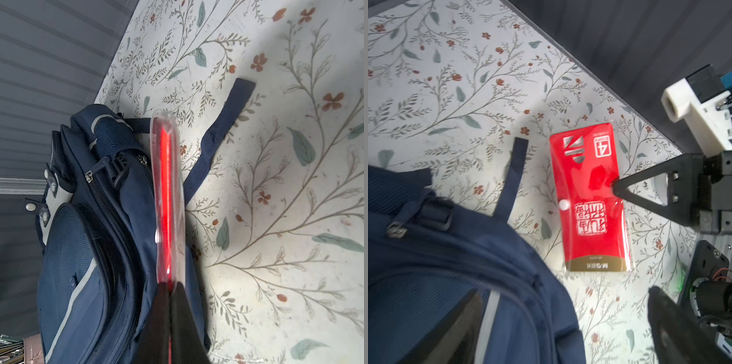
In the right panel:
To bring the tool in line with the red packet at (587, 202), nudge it right.
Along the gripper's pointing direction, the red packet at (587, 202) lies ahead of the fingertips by 15 centimetres.
